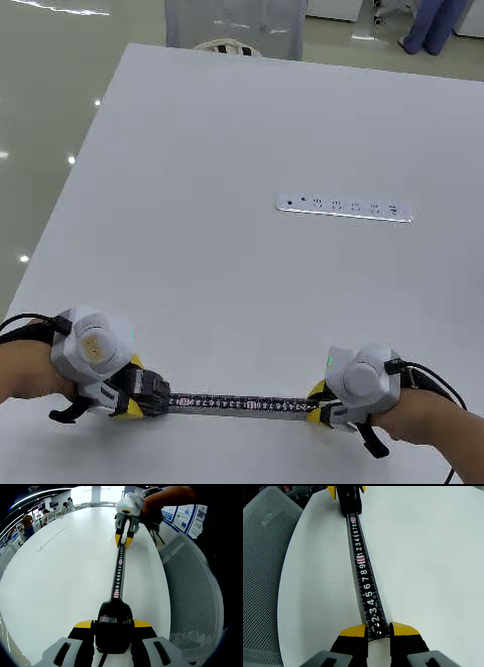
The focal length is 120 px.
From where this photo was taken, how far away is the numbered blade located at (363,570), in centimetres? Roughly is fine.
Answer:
roughly 16 cm
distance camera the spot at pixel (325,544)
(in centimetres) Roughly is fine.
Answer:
roughly 20 cm
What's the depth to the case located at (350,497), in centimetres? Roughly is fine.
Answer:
roughly 19 cm
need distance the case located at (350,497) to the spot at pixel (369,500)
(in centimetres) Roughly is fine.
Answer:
roughly 8 cm
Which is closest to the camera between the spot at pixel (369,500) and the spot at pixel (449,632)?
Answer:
the spot at pixel (449,632)
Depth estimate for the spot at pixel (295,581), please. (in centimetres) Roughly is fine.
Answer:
roughly 18 cm
